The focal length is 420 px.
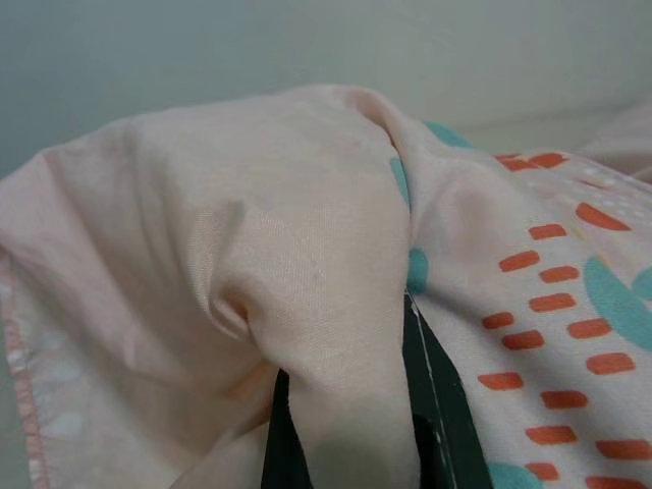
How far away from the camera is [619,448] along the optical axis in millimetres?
75

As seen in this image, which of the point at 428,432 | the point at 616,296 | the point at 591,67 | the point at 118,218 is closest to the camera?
the point at 428,432

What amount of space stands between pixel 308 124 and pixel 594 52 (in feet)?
3.299

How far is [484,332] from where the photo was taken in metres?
0.094

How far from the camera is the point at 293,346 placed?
6.6cm

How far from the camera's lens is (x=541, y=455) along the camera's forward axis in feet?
0.254

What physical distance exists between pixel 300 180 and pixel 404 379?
0.046 meters

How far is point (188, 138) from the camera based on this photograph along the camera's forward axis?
0.114 m

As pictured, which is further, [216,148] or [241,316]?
[216,148]

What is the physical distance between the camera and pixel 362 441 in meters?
0.061

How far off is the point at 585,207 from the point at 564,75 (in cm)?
89.6

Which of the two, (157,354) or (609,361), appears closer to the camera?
(609,361)

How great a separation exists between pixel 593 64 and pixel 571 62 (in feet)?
0.170

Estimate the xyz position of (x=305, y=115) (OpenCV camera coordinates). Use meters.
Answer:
(-0.007, -0.038, 0.125)

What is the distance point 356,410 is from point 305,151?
64 millimetres

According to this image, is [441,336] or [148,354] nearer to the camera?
[441,336]

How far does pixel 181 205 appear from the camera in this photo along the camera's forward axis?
88mm

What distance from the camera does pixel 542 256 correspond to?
0.326 ft

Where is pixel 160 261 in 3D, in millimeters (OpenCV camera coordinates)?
(-44, 5, 108)

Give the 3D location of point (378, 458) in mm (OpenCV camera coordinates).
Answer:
(7, 32, 61)

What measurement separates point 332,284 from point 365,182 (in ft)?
0.096

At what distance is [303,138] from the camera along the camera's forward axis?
11.1 cm

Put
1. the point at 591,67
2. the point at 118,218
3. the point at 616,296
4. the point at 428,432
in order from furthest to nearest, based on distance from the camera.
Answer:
the point at 591,67 → the point at 118,218 → the point at 616,296 → the point at 428,432
